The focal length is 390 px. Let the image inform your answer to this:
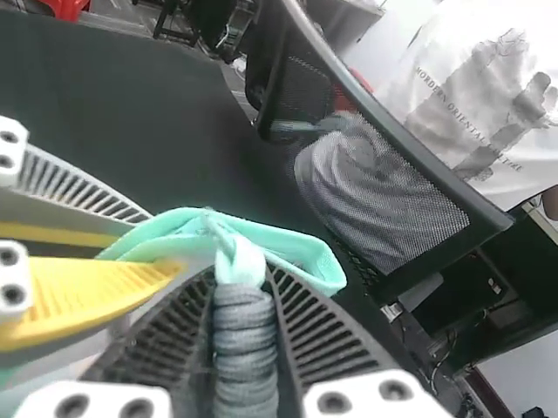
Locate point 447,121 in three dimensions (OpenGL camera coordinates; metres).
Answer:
(0.283, 0.132, -0.643)

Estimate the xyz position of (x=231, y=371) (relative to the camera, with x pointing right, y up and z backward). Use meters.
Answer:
(-0.011, -0.044, -0.104)

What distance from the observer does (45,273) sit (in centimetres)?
11.3

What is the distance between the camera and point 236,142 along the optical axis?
60.9cm

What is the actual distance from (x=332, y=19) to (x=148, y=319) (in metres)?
1.806

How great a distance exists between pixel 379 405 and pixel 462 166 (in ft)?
2.109

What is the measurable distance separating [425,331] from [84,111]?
4.362ft

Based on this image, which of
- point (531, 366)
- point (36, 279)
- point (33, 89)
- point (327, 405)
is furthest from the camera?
point (531, 366)

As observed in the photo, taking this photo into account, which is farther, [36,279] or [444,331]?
[444,331]

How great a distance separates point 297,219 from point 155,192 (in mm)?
206

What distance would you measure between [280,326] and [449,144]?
2.063ft

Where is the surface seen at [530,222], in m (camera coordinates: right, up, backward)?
(0.728, -0.054, -1.122)

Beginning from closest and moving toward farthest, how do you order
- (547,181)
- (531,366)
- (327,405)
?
(327,405) < (547,181) < (531,366)

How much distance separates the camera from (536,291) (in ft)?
3.850

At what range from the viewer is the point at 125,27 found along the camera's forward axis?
160.6 centimetres

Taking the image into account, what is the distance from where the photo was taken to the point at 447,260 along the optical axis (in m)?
0.562

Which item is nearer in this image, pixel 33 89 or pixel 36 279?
pixel 36 279

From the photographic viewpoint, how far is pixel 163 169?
488 millimetres

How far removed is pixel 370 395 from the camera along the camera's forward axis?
7.4 centimetres

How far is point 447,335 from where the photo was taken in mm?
1389

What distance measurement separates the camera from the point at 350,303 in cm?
51.0

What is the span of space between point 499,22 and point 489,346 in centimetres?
108.5

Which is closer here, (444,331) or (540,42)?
(540,42)
